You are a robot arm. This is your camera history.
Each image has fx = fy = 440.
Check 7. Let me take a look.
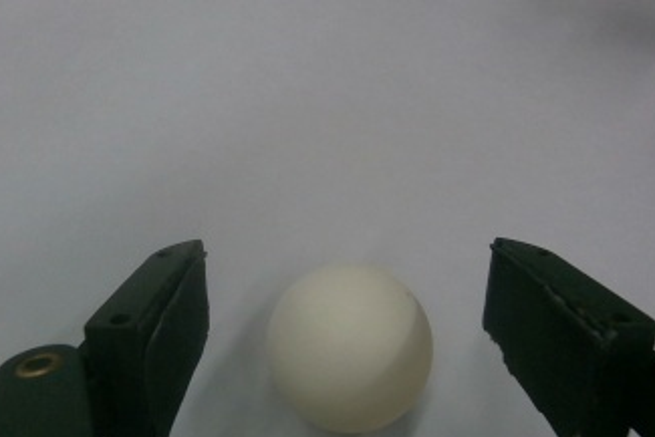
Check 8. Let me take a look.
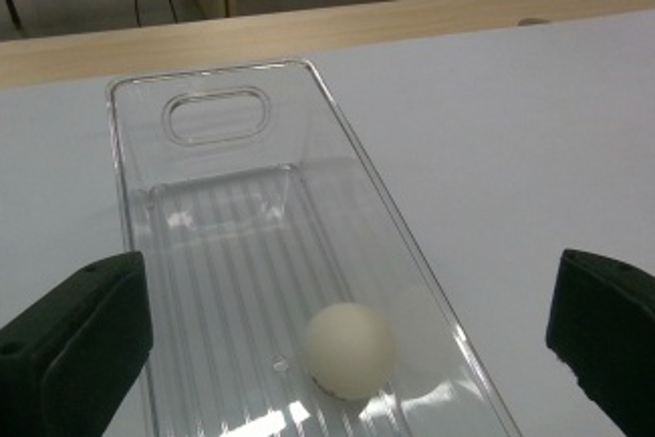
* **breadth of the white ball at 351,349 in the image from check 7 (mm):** 39
